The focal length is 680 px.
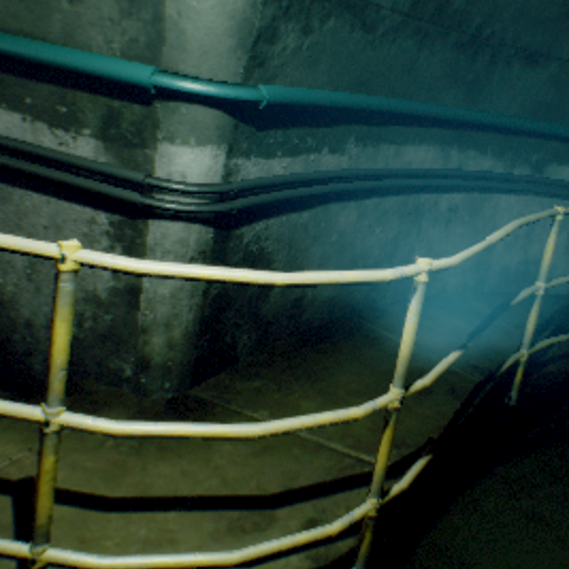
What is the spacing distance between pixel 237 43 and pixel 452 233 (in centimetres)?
324

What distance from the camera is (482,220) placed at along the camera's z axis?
6.00m

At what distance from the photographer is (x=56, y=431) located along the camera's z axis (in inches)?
86.5

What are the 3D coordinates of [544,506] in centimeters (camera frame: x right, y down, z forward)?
(193, 162, 496)

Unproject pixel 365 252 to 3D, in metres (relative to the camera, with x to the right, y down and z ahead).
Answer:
(0.64, -0.26, 5.20)

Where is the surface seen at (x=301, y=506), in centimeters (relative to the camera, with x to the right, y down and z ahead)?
(10, 94, 309)

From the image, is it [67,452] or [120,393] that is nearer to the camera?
[67,452]

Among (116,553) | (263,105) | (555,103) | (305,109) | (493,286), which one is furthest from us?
(493,286)

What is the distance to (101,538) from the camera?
281 cm

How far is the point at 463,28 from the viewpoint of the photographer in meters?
4.85

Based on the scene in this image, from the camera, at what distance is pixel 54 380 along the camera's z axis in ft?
7.00

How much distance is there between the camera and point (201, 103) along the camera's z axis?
3246 mm

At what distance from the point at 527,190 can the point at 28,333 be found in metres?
4.20

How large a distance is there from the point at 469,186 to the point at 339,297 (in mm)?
1553

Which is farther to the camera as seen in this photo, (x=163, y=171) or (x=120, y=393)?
(x=120, y=393)

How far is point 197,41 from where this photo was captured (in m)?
3.12

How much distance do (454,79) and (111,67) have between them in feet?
9.56

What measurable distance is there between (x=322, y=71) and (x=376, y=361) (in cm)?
191

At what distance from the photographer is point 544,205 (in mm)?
6195

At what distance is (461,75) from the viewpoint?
513 centimetres

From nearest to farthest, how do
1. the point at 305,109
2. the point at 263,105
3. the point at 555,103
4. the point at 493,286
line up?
the point at 263,105 → the point at 305,109 → the point at 555,103 → the point at 493,286

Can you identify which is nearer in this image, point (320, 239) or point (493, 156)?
point (320, 239)

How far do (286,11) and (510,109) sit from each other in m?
2.97
